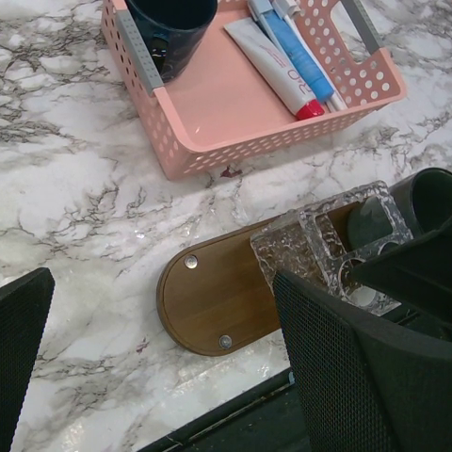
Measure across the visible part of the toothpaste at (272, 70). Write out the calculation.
Physical span ≈ 3.5 cm
Edge pixels: (263, 78), (287, 59)
Span in the image = sqrt((287 - 263)^2 + (78 - 59)^2) = 31 px
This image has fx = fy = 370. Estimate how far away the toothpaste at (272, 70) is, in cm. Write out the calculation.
Distance = focal length * physical span / span in the image = 370 * 3.5 / 31 = 41.8 cm
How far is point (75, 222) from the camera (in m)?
0.34
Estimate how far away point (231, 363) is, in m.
0.35
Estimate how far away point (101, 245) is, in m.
0.34
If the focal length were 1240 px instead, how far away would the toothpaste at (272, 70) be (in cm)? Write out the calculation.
Distance = focal length * physical span / span in the image = 1240 * 3.5 / 31 = 140.0 cm
